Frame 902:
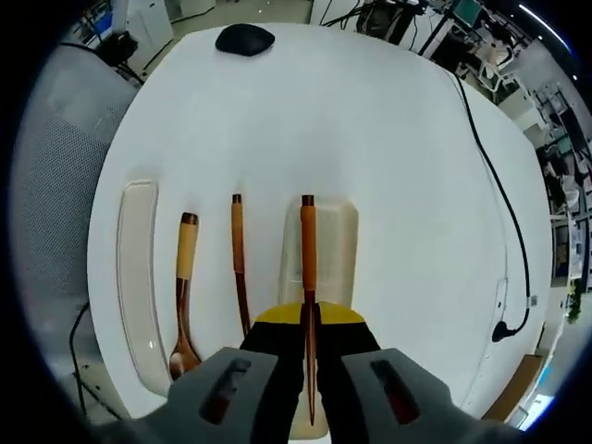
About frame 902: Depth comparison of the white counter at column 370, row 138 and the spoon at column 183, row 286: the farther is the white counter.
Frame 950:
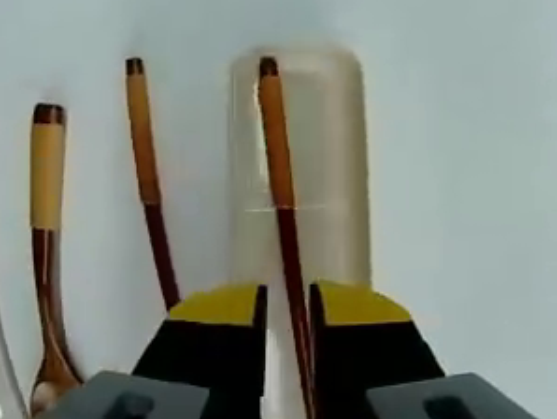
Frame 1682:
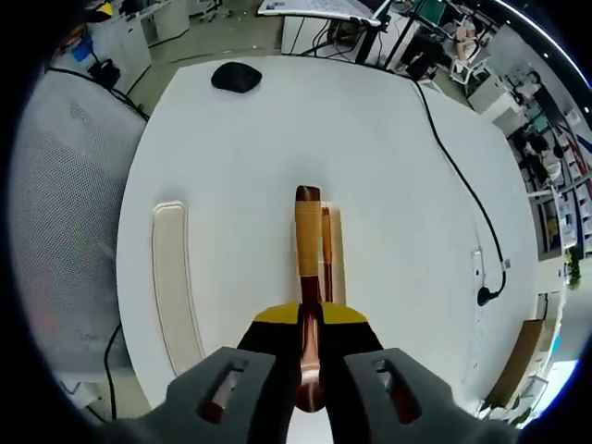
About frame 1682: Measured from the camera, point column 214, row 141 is 10 inches away.
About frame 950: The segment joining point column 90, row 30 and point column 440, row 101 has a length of 7 inches.
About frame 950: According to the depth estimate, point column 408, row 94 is 7 inches from the camera.
